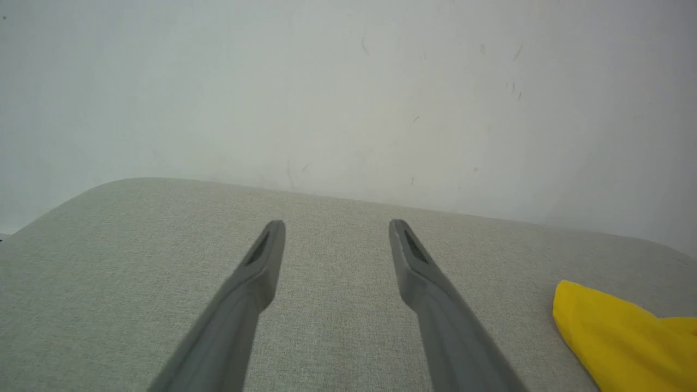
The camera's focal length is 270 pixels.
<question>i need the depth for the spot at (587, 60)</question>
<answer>About 46.5 centimetres</answer>
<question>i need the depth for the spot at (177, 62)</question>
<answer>About 48.3 centimetres</answer>
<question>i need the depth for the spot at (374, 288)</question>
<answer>About 26.2 centimetres</answer>
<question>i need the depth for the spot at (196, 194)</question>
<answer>About 40.0 centimetres</answer>
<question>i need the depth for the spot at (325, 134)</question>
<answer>About 54.2 centimetres</answer>
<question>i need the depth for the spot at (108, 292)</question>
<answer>About 22.4 centimetres</answer>
